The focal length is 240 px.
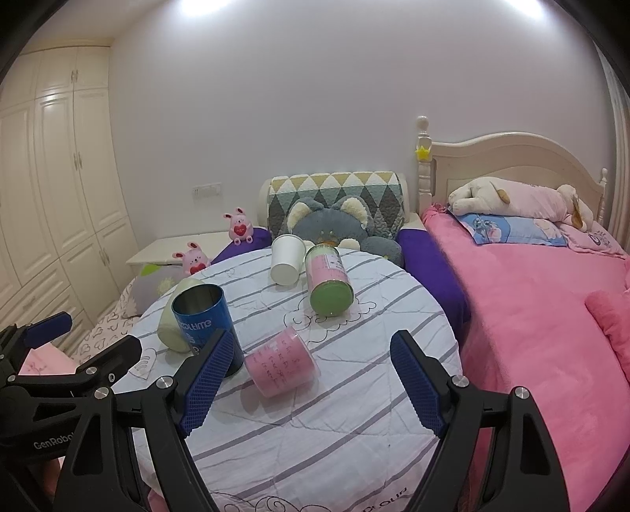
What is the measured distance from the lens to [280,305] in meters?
0.40

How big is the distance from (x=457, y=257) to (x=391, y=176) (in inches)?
21.74

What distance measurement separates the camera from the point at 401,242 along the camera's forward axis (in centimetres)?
91.8

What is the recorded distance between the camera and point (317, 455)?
7.05 inches

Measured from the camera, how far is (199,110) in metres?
1.11

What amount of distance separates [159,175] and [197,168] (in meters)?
0.36

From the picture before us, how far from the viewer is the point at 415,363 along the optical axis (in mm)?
86

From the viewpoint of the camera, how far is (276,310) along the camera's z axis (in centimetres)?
39.1

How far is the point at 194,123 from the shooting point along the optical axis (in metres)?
1.16

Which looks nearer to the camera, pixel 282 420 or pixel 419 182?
pixel 282 420

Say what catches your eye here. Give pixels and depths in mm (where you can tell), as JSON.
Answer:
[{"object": "pink cup", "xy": [282, 361], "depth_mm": 236}, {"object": "pink bed", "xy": [532, 315]}, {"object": "blue cup", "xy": [207, 321], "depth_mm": 235}]

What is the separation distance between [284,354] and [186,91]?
5.302ft

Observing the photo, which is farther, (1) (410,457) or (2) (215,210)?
(2) (215,210)

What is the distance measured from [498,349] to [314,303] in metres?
0.45

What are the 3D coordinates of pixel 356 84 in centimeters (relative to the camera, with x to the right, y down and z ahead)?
(22.5, -91.6, 92.9)

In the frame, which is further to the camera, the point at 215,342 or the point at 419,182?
the point at 419,182

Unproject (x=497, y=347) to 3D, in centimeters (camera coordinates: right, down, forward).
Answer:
(42.9, 17.7, 41.6)

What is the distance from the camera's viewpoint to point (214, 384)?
0.288 ft
